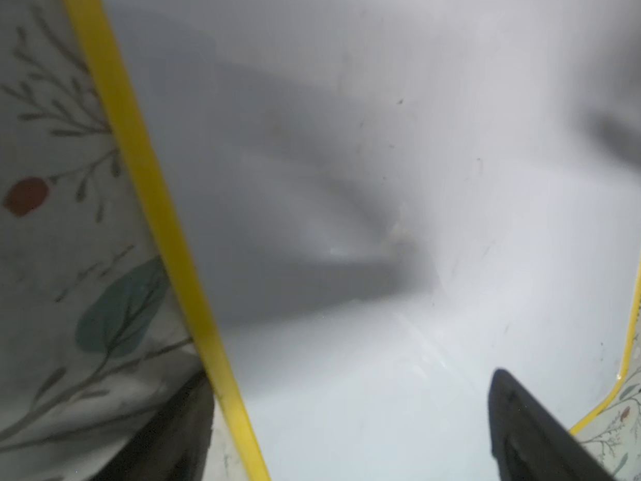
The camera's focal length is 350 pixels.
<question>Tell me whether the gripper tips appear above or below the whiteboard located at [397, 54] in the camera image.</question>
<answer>In the camera image, the gripper tips are below the whiteboard located at [397, 54].</answer>
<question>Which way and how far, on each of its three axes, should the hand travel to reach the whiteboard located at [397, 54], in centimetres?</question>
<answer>1.4 cm right, 7.6 cm up and 3.8 cm forward, relative to the hand.</answer>
